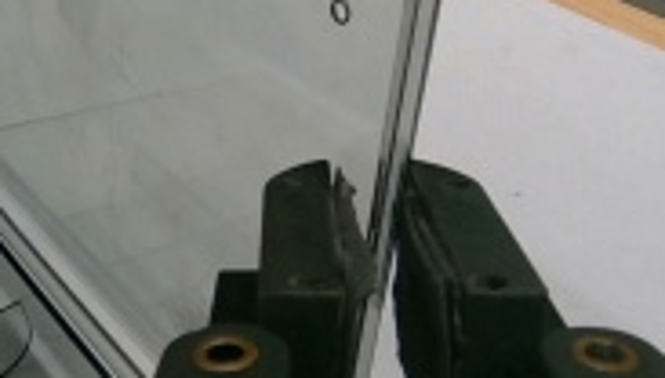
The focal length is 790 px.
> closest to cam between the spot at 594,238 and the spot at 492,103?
spot at 594,238
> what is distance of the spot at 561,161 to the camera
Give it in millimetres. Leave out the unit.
312
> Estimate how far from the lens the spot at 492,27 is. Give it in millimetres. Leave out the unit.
386
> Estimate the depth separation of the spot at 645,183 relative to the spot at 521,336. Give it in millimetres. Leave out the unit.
225
